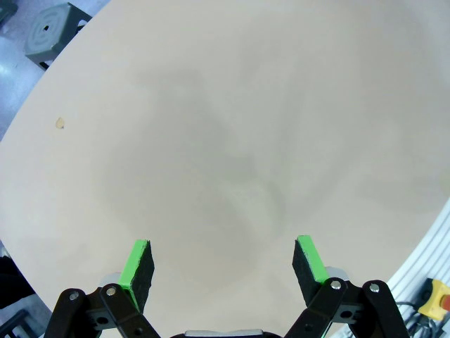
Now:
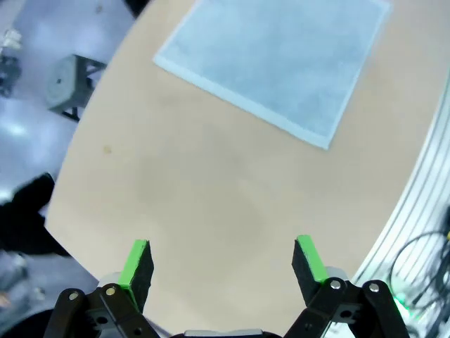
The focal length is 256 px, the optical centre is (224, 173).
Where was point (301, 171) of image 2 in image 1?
[295, 221]
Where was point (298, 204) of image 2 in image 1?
[281, 259]
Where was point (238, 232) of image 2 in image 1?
[197, 275]
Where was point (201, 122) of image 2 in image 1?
[185, 122]
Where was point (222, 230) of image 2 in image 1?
[178, 267]
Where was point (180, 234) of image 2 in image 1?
[124, 257]
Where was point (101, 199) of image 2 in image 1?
[40, 184]
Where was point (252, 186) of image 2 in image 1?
[230, 225]
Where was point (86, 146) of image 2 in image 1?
[38, 113]
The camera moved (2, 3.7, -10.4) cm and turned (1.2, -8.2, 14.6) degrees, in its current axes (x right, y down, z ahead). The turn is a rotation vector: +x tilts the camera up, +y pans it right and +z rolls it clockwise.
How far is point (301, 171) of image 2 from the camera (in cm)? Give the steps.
Match in image 1: (295, 221)
Lens distortion: small
Without the rotation = (295, 221) rotated by (-1.2, 8.2, -14.6) degrees = (348, 204)
Disparity in x = 348 - 301 = 47 px
Pixels from centre = 348 - 224 = 124 px
Depth = (focal length * move right - pixels from centre * move ahead) / disparity = (256 * 2 - 124 * (-10.4)) / 47 = (512 - (-1289.6)) / 47 = 1801.6 / 47 = 38.3 cm
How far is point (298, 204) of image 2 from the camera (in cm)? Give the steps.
Match in image 1: (281, 259)
Lens distortion: too large to triangulate
Depth ~ 38.3 cm
